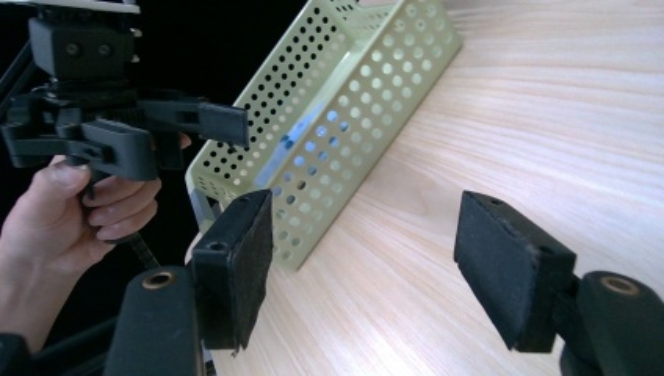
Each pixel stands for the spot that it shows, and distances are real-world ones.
The distance separating the spot at x=396, y=179 and the spot at x=450, y=356 is roughly 5.6 inches.
Looking at the spot at x=487, y=55 and the spot at x=450, y=356, the one further back is the spot at x=487, y=55.
The spot at x=445, y=90 lies at roughly 11.9 inches from the camera.
The Euclidean distance from the spot at x=339, y=85 to the spot at x=27, y=104 measures 7.6 inches.
Looking at the spot at x=620, y=243 and the spot at x=339, y=85, the one further back is the spot at x=339, y=85.
Between the spot at x=27, y=104 and the spot at x=396, y=179, the lens is nearest to the spot at x=27, y=104.
